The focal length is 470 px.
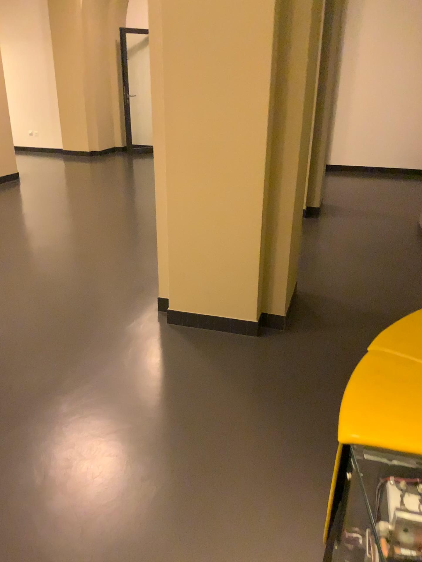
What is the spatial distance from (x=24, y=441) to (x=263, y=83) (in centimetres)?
188

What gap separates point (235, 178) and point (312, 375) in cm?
108

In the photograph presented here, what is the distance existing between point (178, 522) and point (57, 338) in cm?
142

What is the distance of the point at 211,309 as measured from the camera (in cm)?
273

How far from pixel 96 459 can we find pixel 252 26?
1974mm

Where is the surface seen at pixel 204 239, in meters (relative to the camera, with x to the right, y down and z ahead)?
(-0.03, -0.20, 2.57)

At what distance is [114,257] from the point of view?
151 inches

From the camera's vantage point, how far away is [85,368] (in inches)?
93.9

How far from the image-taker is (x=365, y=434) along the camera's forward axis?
1.25m

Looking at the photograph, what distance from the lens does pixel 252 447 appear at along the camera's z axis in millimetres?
1876

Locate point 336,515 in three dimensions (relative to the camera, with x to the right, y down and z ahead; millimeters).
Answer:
(358, 685, 1324)

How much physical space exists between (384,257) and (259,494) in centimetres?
281

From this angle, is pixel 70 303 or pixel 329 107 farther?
pixel 329 107

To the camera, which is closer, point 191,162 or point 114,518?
point 114,518

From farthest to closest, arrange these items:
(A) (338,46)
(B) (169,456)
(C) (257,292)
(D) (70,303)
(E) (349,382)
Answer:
1. (A) (338,46)
2. (D) (70,303)
3. (C) (257,292)
4. (B) (169,456)
5. (E) (349,382)

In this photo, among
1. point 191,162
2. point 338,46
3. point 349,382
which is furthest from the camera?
point 338,46

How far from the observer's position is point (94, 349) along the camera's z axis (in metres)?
2.56

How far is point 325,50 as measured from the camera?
4477 millimetres

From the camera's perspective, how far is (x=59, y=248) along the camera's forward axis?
4.00 meters

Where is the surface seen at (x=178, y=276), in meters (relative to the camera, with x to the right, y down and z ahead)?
(-0.19, 0.01, 2.72)

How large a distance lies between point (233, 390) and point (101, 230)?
266cm

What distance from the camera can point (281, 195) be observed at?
2.45 metres

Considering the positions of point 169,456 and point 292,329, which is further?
point 292,329
